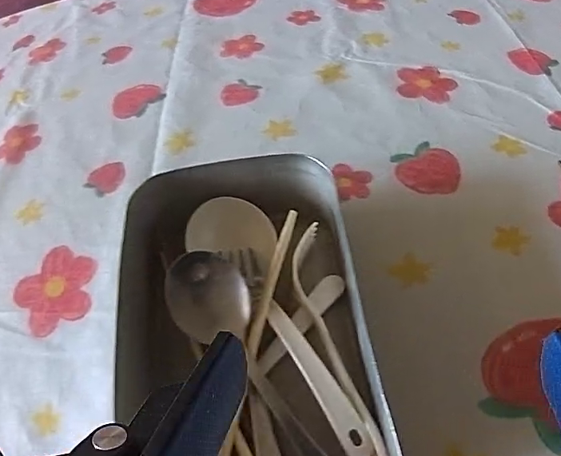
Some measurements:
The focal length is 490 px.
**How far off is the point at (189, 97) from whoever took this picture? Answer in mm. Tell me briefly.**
Close to 426 millimeters.

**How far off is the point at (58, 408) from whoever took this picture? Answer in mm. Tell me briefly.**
Close to 264 millimeters.

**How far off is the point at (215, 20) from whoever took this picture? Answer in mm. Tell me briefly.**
Close to 512 millimeters.

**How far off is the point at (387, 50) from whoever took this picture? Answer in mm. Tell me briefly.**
Close to 445 millimeters.

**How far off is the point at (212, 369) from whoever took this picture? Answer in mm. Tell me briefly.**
Close to 113 millimeters.

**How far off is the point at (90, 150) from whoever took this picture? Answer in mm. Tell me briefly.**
Close to 399 millimeters.

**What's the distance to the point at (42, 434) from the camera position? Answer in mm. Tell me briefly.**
Its depth is about 254 millimeters.

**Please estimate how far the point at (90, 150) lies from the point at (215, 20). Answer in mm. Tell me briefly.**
About 216 millimeters.

